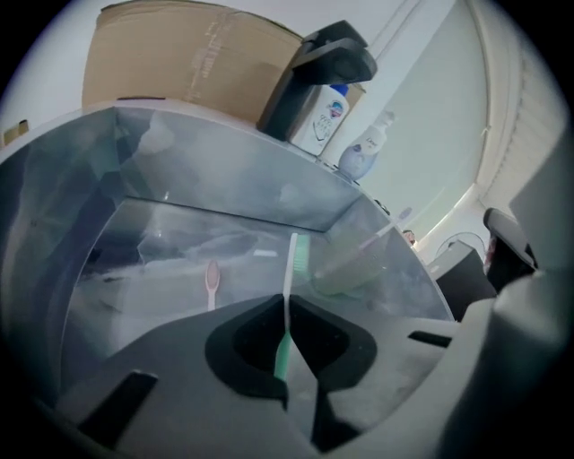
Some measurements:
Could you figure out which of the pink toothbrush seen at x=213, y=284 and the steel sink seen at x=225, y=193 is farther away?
the steel sink
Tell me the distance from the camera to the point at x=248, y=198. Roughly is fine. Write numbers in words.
twenty centimetres
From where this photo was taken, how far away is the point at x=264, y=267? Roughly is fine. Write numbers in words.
eighteen centimetres
